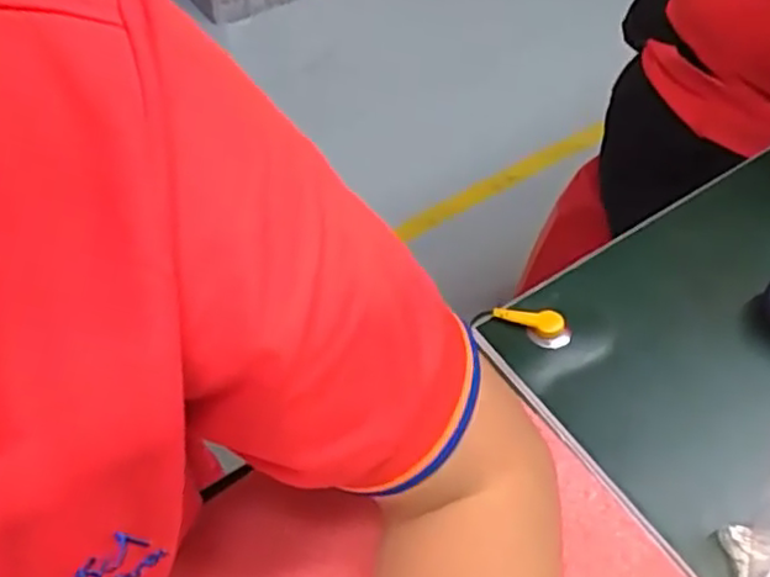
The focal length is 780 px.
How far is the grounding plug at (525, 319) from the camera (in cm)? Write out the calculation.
Endpoints: (492, 316), (565, 319)
Actual size ≈ 4.2 cm
Apparent size = √((565 - 492)² + (319 - 316)²) = 73 px
Depth = focal length · actual size / apparent size = 780 · 4.2 / 73 = 44.9 cm
